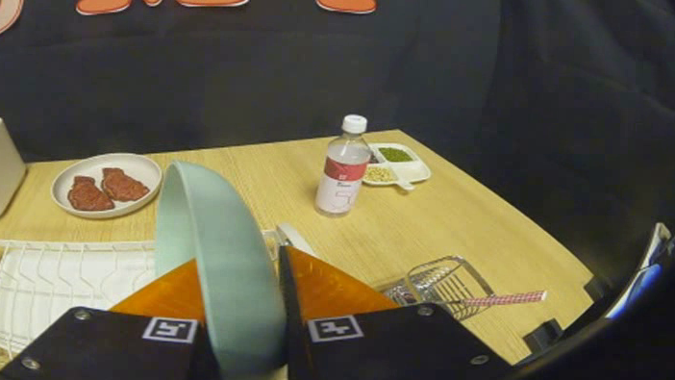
Query: distance from camera to point (x=70, y=53)?
(A) 2.063 m
(B) 1.261 m
(C) 0.771 m
(D) 0.471 m
Result: (D)
Query: From this vantage point, how far off is the small divided dish seen at (x=399, y=162)?
(A) 0.372 m
(B) 0.683 m
Result: (B)
Query: Depth estimate for the wooden table seen at (x=466, y=217), please.
(A) 0.579 m
(B) 0.821 m
Result: (A)
Query: Calculate the distance from point (x=492, y=262) to the small divided dish seen at (x=399, y=162).
(A) 0.163 m
(B) 0.286 m
(C) 0.502 m
(D) 0.881 m
Result: (B)
Query: If I'm looking through this camera, how far away is the pale green plate seen at (x=218, y=266)?
(A) 0.095 m
(B) 0.286 m
(C) 0.165 m
Result: (A)
Query: quick q: point (x=492, y=262) under 0.3 m from the cam?
(A) Yes
(B) No
Result: (B)
